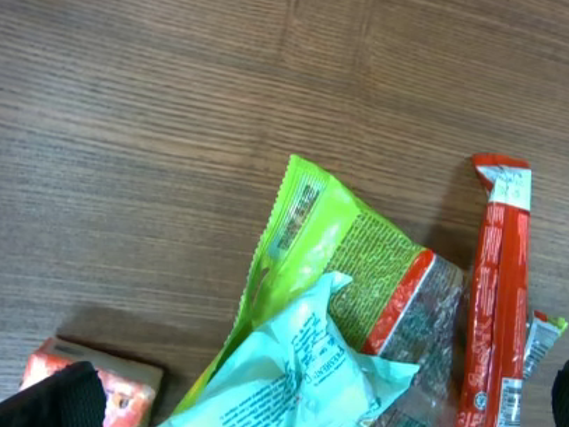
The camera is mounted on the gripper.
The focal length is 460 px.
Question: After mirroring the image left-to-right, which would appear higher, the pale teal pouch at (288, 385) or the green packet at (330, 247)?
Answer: the green packet

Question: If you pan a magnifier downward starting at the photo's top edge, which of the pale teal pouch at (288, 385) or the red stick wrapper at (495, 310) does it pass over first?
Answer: the red stick wrapper

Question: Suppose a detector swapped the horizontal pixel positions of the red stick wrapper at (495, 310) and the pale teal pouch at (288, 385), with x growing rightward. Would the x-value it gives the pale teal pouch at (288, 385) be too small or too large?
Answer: too large

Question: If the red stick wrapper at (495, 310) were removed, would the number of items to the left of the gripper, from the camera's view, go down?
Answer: no

